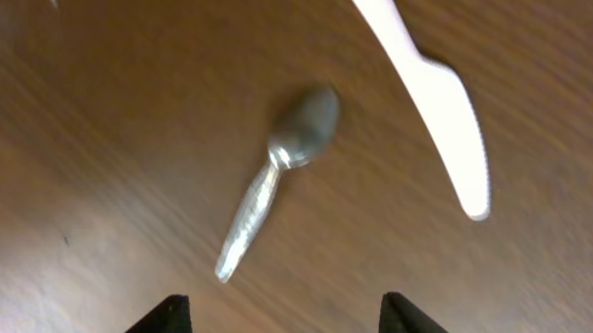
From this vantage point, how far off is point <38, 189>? approximately 10.4 in
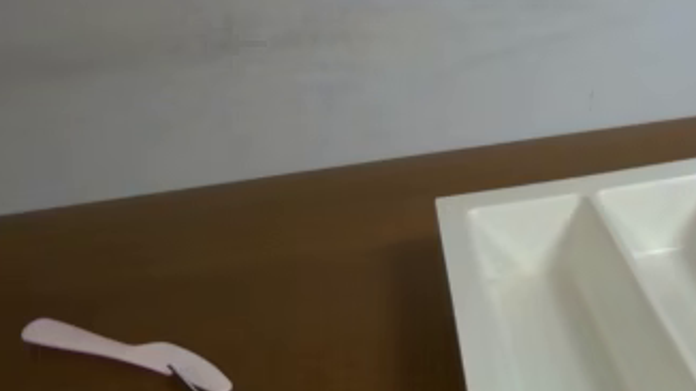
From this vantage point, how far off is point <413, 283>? approximately 17.6 in
